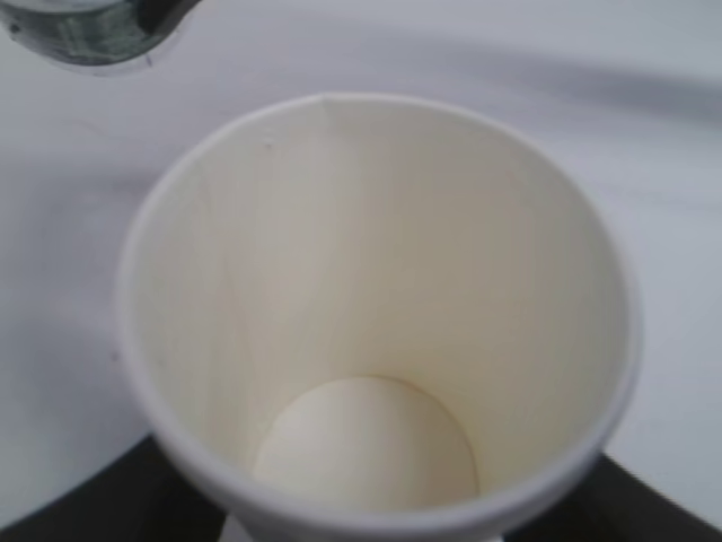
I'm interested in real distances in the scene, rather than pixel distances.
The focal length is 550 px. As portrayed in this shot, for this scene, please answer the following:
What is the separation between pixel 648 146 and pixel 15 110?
1.183 ft

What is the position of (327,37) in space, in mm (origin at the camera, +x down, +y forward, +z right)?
(-159, 413, -25)

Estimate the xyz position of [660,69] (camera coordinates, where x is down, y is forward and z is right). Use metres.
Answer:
(-0.125, 0.382, 0.204)

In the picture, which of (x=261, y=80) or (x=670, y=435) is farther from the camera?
(x=261, y=80)

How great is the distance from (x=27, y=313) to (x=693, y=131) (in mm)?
347

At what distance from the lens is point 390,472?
0.157 metres

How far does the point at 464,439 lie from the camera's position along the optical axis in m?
0.162

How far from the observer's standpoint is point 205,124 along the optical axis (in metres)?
0.316

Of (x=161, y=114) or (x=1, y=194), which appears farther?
(x=161, y=114)

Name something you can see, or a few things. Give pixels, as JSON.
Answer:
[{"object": "cup", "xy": [378, 283]}]

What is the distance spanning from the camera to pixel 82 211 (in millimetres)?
256

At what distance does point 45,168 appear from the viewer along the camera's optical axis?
28.1 cm

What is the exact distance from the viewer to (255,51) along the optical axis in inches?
15.44

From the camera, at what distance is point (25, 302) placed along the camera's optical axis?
0.708 ft

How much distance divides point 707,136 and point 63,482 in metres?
0.350

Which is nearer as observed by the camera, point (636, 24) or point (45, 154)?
point (45, 154)

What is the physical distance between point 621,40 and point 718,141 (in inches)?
5.61

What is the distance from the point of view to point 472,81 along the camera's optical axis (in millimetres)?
362
